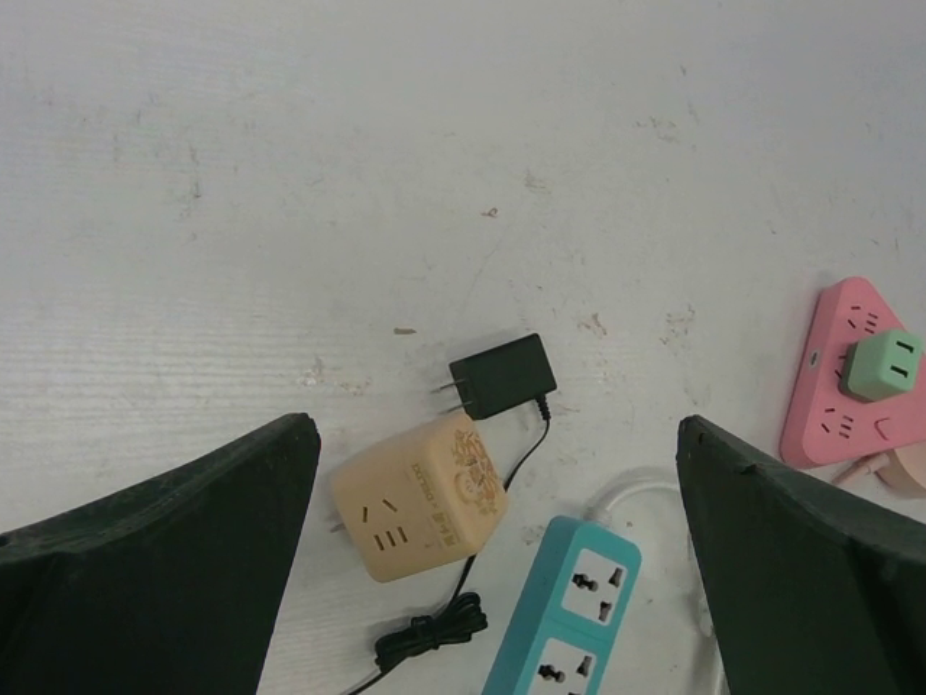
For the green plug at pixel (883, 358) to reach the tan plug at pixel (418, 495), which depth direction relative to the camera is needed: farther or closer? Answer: closer
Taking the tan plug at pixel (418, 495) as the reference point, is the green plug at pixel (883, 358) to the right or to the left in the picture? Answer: right
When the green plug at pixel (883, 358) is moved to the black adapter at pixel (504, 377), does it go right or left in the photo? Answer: left
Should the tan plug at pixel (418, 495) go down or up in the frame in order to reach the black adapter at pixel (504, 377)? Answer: up
